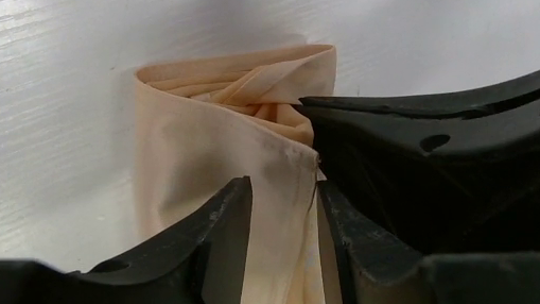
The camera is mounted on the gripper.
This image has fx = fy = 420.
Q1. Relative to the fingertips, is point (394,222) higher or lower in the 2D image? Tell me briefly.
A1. In the 2D image, point (394,222) appears lower than the fingertips.

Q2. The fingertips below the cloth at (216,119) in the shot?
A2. Yes.

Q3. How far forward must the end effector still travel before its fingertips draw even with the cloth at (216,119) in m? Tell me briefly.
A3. The cloth at (216,119): 0.020 metres.

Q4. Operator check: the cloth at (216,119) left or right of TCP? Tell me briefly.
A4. Should be left.

